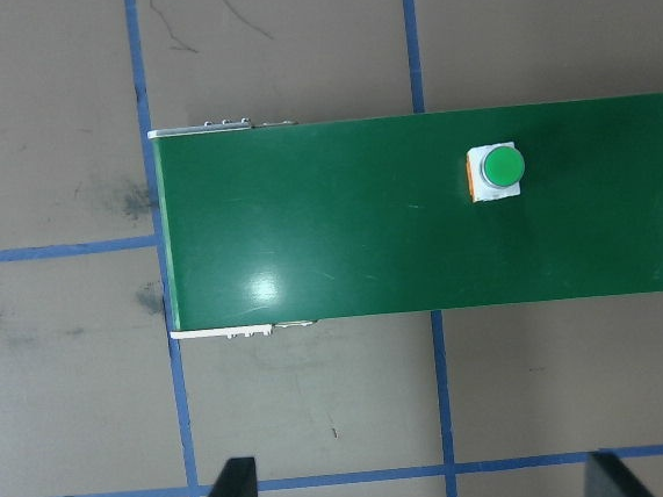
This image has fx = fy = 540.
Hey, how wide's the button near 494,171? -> 2.8 centimetres
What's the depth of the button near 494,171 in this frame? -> 37.0 centimetres
